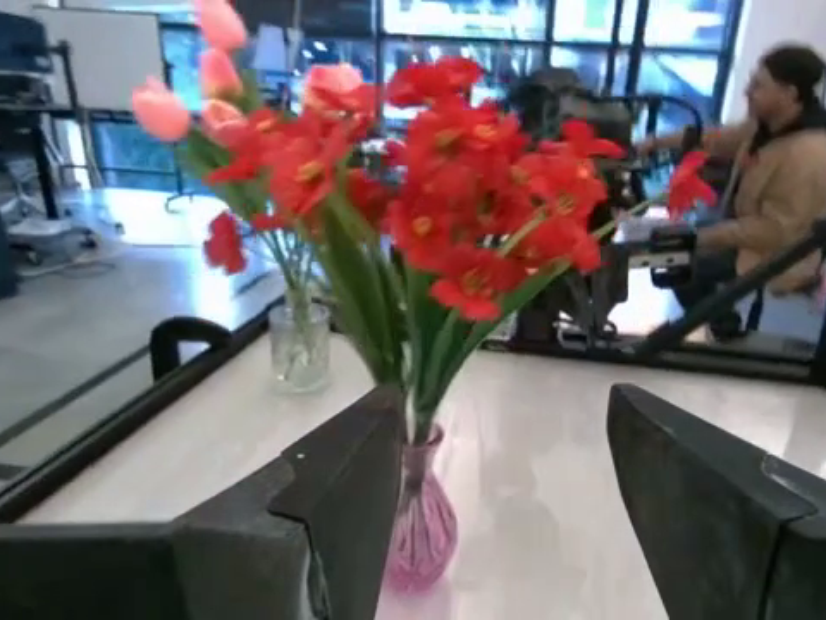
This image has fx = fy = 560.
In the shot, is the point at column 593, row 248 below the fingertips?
No.

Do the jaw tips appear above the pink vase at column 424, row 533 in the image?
Yes.

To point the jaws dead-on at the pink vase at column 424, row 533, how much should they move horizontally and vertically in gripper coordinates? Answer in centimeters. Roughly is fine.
It's 3 cm to the left and 19 cm down.

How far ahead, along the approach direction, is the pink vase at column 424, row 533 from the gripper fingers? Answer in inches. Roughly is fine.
Around 7 in forward.

